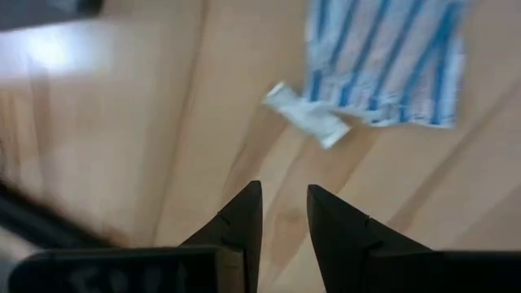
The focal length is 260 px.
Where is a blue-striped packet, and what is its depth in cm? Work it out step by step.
Location: (383, 65)
Edge pixels: (307, 60), (462, 64)
Span in pixels = sqrt((462 - 307)**2 + (64 - 60)**2) = 155 px
True span ~ 8.8 cm
Distance = focal length * true span / span in pixels = 260 * 8.8 / 155 = 14.8 cm
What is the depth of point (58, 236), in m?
0.347
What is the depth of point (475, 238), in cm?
19.4
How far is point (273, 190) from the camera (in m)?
0.231
